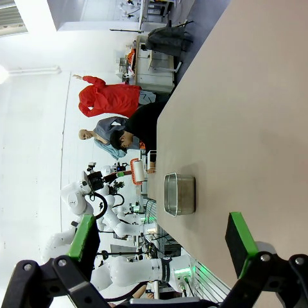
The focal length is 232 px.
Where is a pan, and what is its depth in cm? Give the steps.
Position in the image: (180, 194)
Endpoints: (179, 174), (179, 215)
Size in the image = 215 - 174 = 41 px
Physical size: about 11.2 cm
Distance from the camera = focal length * physical size / size in the image = 232 * 11.2 / 41 = 63.4 cm
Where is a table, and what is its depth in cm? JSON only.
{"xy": [267, 115], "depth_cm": 33.0}
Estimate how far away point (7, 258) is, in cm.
392.0
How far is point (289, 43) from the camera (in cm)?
26.7
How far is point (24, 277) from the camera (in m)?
0.085
